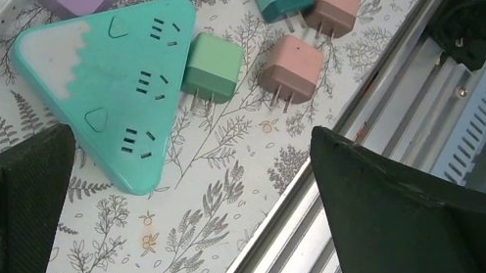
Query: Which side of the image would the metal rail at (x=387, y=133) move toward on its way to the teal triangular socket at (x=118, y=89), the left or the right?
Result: left
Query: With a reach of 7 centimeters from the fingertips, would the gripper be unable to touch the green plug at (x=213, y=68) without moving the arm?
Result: yes
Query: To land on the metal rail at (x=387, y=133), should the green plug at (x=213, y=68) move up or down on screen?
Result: down
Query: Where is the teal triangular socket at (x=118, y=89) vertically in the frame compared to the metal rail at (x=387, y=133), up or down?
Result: up
